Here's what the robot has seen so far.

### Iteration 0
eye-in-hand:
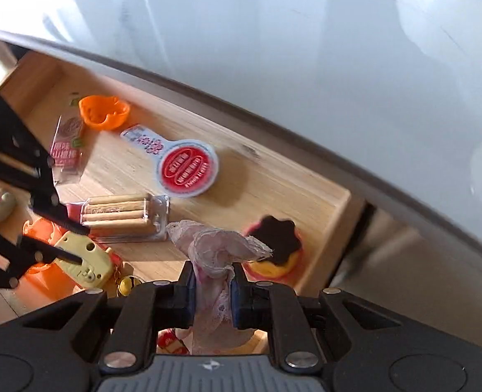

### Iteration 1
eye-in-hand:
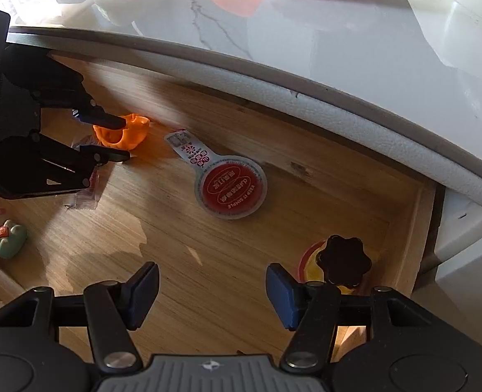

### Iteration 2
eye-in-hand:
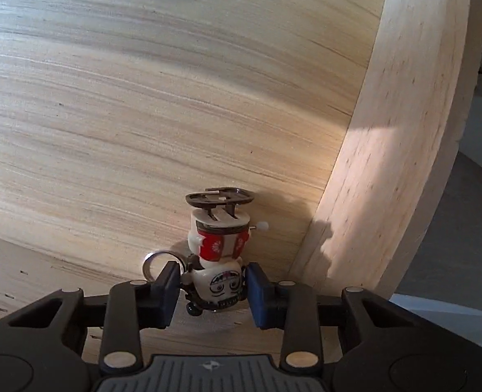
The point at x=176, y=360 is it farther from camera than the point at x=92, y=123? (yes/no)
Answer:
No.
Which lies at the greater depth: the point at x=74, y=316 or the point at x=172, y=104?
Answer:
The point at x=172, y=104.
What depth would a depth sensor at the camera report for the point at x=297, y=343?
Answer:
64 millimetres.
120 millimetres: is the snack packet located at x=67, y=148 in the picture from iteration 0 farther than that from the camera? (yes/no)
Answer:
Yes.
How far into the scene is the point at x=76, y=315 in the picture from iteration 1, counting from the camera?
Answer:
72 millimetres.
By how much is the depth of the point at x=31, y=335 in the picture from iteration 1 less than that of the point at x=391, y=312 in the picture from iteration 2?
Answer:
25 millimetres.
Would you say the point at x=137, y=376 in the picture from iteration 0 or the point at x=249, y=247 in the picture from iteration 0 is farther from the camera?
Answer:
The point at x=249, y=247 in the picture from iteration 0.
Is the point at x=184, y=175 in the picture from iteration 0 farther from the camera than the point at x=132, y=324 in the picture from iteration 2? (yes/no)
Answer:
Yes.
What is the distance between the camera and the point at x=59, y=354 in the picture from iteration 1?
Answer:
49 millimetres.
